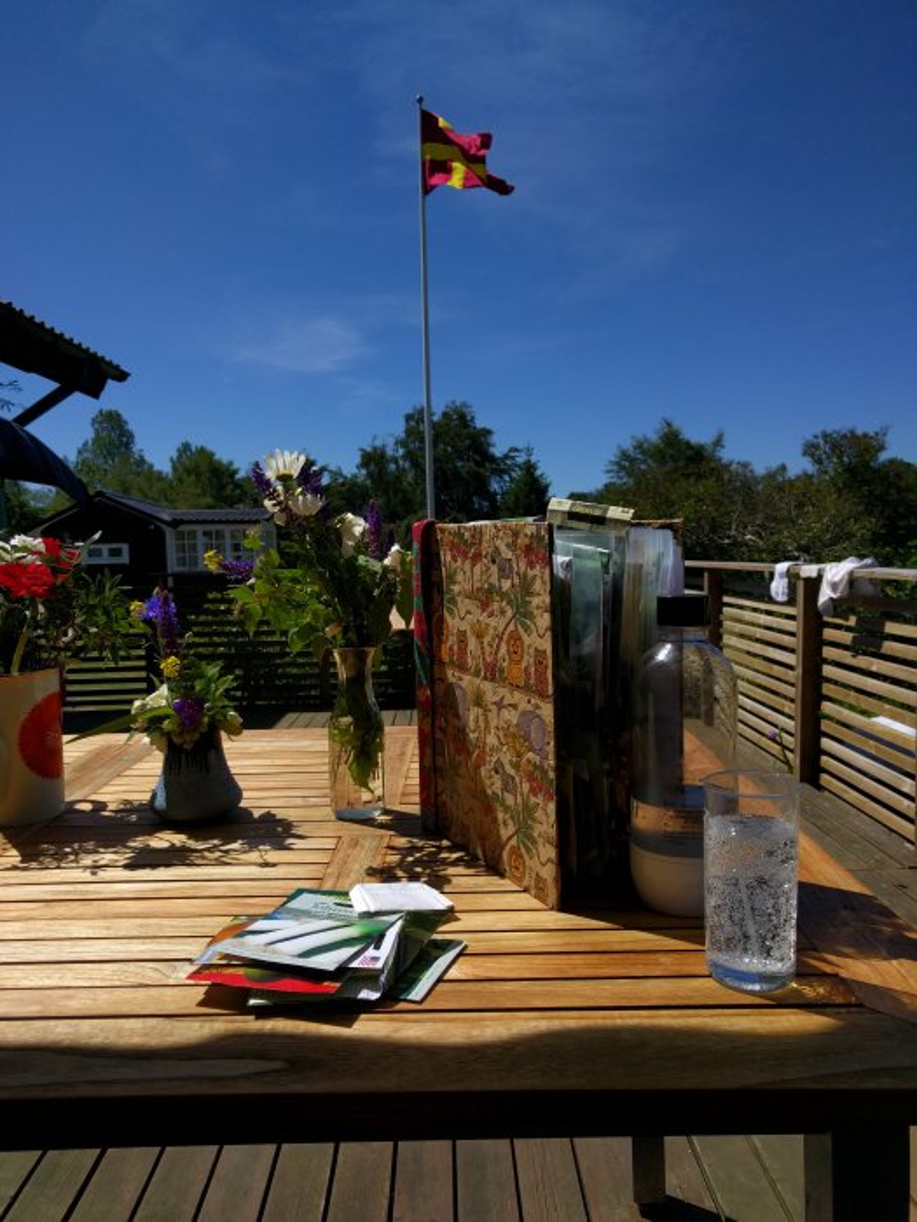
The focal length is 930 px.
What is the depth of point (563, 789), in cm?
73.7
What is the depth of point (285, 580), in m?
0.975
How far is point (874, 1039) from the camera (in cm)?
58.1
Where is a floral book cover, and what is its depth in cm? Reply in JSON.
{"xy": [488, 695], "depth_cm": 82.3}
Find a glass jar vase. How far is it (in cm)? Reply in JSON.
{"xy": [357, 739], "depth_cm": 97.8}
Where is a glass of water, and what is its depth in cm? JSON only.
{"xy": [751, 878], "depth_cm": 63.3}
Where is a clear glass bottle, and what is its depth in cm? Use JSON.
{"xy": [676, 755], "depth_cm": 71.8}
